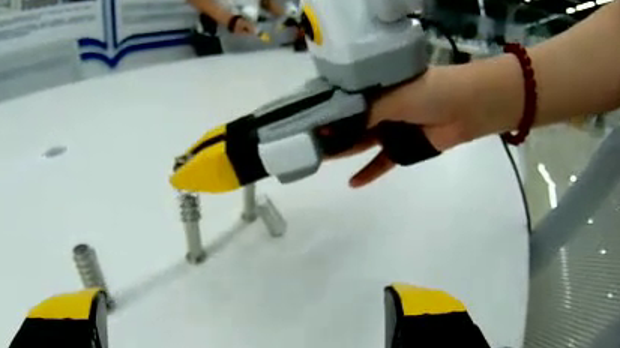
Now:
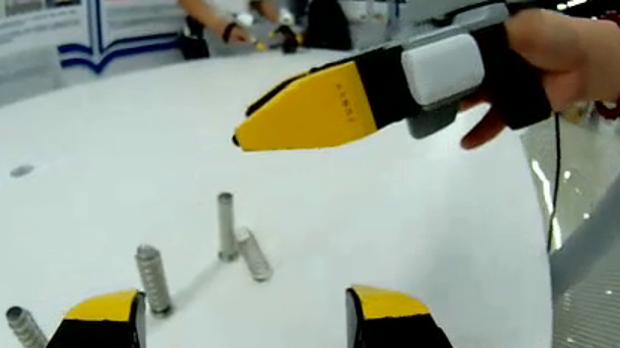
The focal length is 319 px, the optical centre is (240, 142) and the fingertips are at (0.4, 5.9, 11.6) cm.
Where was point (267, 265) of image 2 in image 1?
[283, 221]
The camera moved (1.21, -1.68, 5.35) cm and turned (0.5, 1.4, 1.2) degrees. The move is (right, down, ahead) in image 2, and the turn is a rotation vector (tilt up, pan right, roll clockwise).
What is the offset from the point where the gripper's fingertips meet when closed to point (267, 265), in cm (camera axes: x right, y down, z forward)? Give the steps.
Match in image 1: (283, 221)
Lens distortion: too large to triangulate
Estimated depth ≈ 22.8 cm
Right of the camera ≈ 2.1 cm
Down from the camera ≈ 9.2 cm
From the fingertips = (right, down, depth) - fingertips = (2.1, 9.2, 22.8) - (0.4, 5.9, 11.6) = (1.7, 3.3, 11.2) cm
If I closed now, would that point be between the fingertips? no
